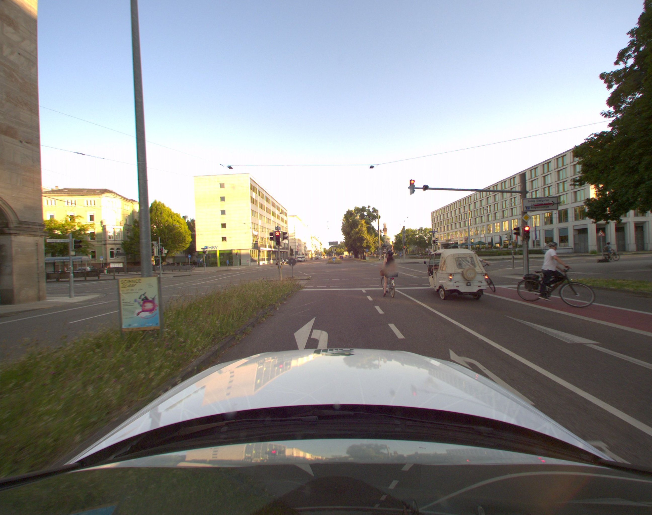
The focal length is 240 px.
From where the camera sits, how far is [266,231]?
244 ft

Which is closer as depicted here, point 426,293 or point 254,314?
point 254,314

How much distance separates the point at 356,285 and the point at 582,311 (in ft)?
27.8

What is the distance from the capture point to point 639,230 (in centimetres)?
5053

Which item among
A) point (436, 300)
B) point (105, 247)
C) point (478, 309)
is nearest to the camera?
point (478, 309)

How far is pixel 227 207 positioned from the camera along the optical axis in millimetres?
60486

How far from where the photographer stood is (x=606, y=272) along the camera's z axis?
14.4m

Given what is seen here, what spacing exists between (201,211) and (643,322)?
6874 cm

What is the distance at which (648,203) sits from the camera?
36.6 feet

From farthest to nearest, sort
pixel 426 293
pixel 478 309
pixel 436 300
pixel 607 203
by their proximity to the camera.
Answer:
pixel 607 203 > pixel 426 293 > pixel 436 300 > pixel 478 309

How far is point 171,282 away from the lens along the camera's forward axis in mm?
21665

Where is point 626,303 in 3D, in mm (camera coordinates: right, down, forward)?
(8667, 1378, 7136)

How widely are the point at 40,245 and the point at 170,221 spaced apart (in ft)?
159

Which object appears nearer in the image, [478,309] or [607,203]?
[478,309]

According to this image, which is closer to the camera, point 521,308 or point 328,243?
point 521,308

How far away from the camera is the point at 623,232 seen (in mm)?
50652

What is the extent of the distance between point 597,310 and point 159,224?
6468 centimetres

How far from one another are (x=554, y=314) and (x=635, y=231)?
237 feet

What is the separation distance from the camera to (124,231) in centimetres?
5522

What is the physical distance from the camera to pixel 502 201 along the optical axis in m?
76.8

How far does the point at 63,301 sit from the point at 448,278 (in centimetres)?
1778

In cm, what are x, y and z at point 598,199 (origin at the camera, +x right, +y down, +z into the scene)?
(1736, -359, 1579)

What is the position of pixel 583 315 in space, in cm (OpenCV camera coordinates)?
(607, 141, 586)
